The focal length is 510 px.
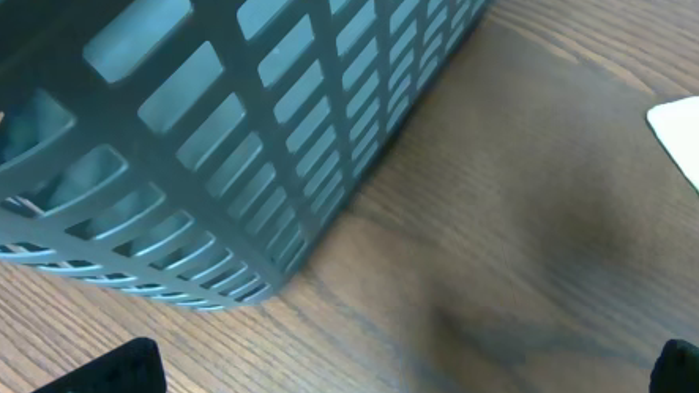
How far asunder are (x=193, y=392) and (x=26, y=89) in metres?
0.25

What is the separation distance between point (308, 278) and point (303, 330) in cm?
3.2

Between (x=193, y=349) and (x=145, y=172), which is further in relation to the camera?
(x=193, y=349)

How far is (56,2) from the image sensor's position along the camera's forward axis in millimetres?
95

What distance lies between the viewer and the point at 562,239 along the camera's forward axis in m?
0.31

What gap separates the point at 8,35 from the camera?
9.2cm

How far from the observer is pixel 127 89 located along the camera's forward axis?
0.395 feet

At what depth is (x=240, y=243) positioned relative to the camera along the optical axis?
0.22 m

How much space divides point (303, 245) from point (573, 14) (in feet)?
0.93

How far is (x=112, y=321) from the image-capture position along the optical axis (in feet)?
1.09

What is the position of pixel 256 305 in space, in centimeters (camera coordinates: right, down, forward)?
(-5.6, 6.6, 32.3)

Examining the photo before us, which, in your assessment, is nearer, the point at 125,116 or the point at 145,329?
the point at 125,116

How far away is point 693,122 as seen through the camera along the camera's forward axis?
33.0 centimetres

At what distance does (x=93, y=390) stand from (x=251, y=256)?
0.494 feet

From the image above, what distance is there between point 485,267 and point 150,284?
19.2 centimetres

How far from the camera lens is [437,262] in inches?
12.54

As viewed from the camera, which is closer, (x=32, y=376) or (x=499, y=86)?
(x=32, y=376)

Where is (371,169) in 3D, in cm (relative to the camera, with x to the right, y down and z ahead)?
(1.6, -1.9, 35.2)

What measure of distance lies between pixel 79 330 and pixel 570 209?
31.7 centimetres

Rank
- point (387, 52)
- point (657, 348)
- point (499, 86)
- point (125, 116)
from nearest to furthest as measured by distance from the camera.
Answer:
1. point (125, 116)
2. point (387, 52)
3. point (657, 348)
4. point (499, 86)

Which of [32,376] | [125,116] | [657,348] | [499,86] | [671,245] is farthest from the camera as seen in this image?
[499,86]

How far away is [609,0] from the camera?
38.9 centimetres

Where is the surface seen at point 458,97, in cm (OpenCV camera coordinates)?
(8.0, -7.3, 36.8)
